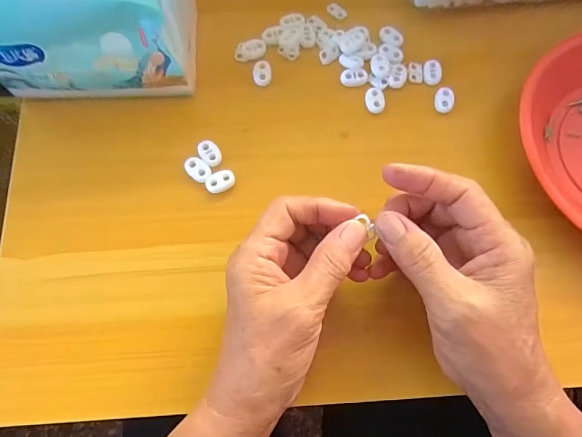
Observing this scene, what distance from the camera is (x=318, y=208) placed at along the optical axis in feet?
0.733

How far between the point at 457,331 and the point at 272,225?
0.371ft

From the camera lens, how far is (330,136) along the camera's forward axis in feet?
1.013

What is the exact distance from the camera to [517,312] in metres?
0.191

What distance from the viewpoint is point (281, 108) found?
31.1 cm

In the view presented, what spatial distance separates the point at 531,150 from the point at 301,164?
172 mm

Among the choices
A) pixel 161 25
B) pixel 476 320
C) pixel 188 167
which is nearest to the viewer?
pixel 476 320

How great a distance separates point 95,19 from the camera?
0.811ft

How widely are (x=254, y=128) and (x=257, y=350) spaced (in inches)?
7.10

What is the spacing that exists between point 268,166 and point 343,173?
62 millimetres

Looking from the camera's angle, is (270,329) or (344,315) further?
(344,315)

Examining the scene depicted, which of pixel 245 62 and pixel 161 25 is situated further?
pixel 245 62

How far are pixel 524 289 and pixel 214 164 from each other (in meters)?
0.219

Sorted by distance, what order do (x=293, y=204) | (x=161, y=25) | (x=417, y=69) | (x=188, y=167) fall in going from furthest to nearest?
(x=417, y=69) → (x=188, y=167) → (x=161, y=25) → (x=293, y=204)

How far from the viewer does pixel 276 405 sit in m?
0.201

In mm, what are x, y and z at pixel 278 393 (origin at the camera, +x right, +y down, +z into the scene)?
(-6, 92, 197)

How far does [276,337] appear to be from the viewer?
19.4 centimetres

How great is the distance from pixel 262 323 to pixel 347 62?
0.229m

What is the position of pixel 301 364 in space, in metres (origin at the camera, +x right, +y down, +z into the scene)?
(0.006, 0.077, 0.200)

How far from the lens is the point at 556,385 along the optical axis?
201 millimetres

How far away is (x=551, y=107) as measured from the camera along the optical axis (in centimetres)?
31.0

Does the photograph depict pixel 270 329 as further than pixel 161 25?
No

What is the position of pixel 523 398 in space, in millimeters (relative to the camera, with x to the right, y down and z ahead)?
(119, 92, 192)
